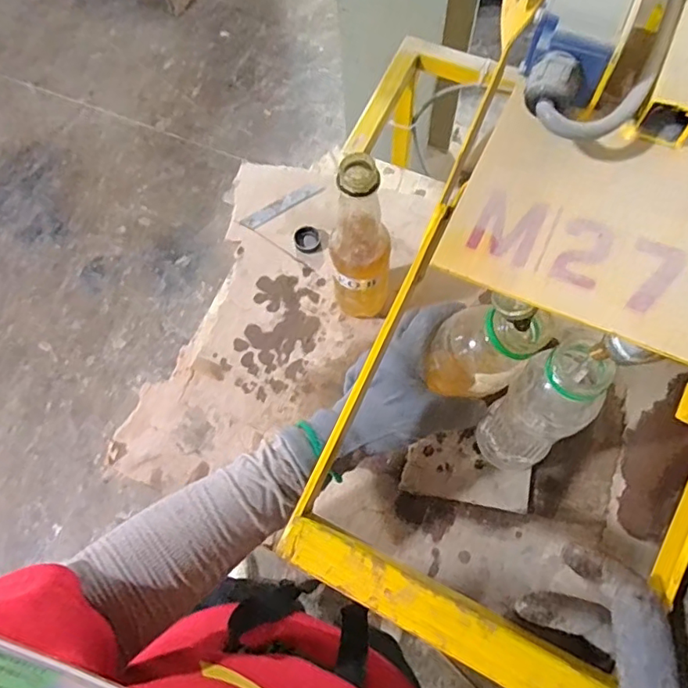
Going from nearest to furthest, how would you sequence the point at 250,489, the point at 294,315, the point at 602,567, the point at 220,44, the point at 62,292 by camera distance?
the point at 602,567 → the point at 250,489 → the point at 294,315 → the point at 62,292 → the point at 220,44

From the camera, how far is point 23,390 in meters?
1.393

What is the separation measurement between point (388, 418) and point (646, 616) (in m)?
0.179

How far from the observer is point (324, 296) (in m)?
0.595

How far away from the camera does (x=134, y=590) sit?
0.327 metres

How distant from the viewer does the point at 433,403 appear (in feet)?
1.216

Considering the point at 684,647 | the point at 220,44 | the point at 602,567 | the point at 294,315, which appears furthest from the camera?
the point at 220,44

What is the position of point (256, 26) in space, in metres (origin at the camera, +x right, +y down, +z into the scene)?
(-0.291, -1.060, 1.834)

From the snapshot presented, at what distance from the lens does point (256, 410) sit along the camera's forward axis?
21.70 inches

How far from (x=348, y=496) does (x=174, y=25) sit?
1.868 meters

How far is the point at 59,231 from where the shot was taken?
155.8 centimetres

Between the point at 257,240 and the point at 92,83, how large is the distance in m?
1.516

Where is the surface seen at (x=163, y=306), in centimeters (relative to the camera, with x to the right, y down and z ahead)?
(-49.3, -10.3, 148.6)

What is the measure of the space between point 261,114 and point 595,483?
1527 millimetres

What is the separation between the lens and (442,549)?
494 millimetres

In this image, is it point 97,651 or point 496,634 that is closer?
point 496,634

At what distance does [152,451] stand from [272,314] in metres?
0.185

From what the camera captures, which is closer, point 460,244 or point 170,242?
point 460,244

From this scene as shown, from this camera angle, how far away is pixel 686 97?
0.267 m

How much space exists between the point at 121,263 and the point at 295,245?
42.47 inches

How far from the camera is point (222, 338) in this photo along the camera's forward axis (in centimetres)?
58.1

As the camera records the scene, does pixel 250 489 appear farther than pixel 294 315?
No

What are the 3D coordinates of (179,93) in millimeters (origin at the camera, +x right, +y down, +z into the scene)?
(-526, -799, 1751)
